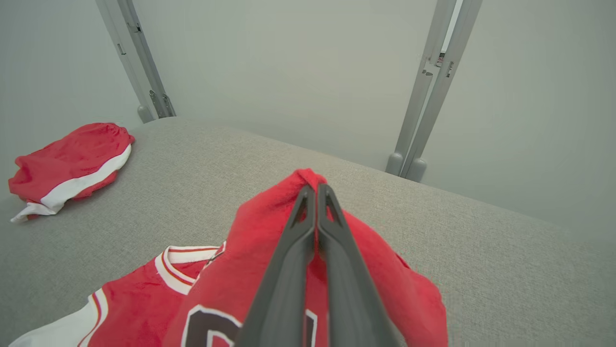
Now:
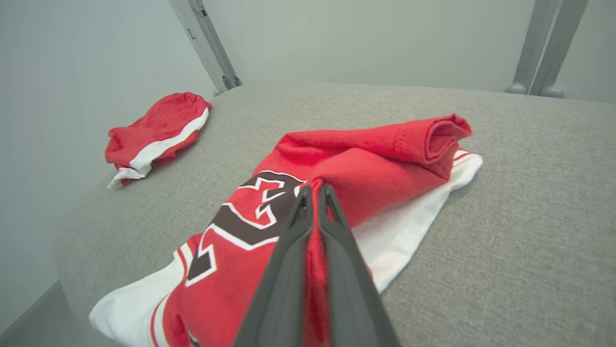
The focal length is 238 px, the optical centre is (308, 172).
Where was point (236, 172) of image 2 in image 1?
[153, 221]
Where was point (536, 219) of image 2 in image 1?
hidden
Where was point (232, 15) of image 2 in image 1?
[169, 40]
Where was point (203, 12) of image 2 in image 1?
[138, 28]
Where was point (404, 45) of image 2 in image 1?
[320, 108]
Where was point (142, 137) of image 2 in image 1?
[56, 171]
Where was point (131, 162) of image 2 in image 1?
[42, 198]
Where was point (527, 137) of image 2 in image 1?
[370, 214]
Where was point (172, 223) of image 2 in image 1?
[85, 267]
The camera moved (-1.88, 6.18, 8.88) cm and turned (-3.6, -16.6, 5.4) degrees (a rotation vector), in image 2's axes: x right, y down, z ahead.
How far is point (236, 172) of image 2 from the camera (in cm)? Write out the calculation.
In image 1: (153, 221)
Lens distortion: small
With the camera's turn undone = (153, 221) rotated by (3.6, 16.6, -5.4) degrees = (242, 210)
Parallax in y = 210 − 172 = 38 px
Pixels from centre = 210 − 172 = 38 px
Depth = (focal length × move down − pixels from centre × move ahead) / parallax = (238 × 6.18 − 38 × 8.88) / 38 = (1470.84 − 337.44) / 38 = 1133.4 / 38 = 29.8 cm
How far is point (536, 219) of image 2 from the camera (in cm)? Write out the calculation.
In image 1: hidden, so can't triangulate
Depth by eye ≈ 16.3 cm
